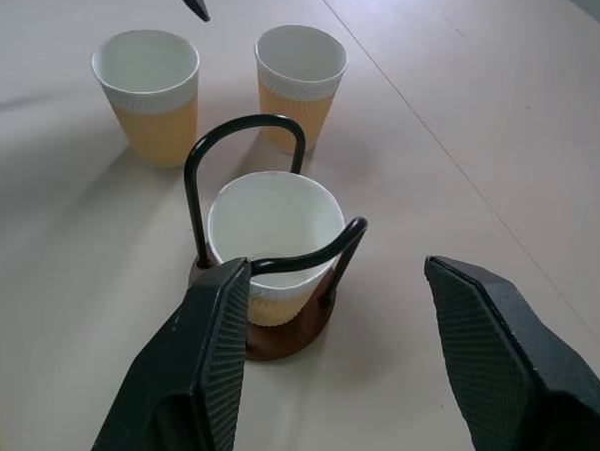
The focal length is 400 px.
Is the surface at column 391, row 190 less than 200 mm out from the lens?
No.
Is the surface at column 201, row 428 less than 100 mm out from the lens?
Yes.
Is the surface at column 125, row 167 less than 200 mm out from the lens?
No.
Is the surface at column 538, row 330 less than 40 mm out from the lens?
No.
